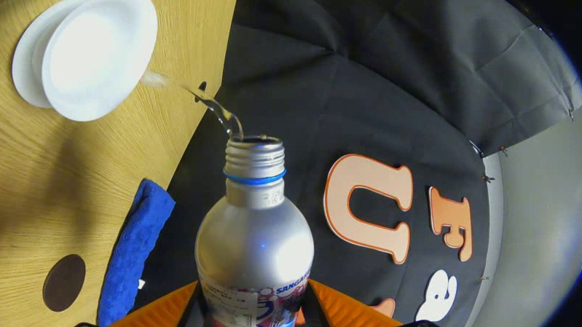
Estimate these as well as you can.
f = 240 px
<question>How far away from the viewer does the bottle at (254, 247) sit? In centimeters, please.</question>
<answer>8.2 cm</answer>
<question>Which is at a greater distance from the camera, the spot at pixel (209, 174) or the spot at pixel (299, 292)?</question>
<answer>the spot at pixel (209, 174)</answer>
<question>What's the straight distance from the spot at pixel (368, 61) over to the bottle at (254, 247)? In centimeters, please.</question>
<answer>89.3 cm</answer>
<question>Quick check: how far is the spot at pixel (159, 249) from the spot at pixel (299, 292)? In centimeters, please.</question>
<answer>46.2 cm</answer>
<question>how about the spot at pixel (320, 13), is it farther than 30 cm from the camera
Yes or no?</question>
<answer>yes</answer>
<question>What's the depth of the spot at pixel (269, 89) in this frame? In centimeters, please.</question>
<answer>67.2 cm</answer>
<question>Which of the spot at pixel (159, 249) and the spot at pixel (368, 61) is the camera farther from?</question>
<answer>the spot at pixel (368, 61)</answer>
